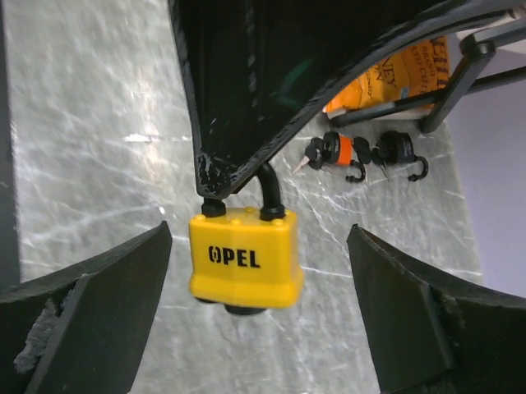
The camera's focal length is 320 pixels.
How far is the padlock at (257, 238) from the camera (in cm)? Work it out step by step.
Real size: about 4.5 cm
Opposite edges: (190, 247), (297, 234)
Size in the image = sqrt((297 - 190)^2 + (247 - 234)^2) = 108 px
Depth = focal length * real size / size in the image = 320 * 4.5 / 108 = 13.3 cm
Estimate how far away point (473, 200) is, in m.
0.62
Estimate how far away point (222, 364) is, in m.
0.37
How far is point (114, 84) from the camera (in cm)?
36.9
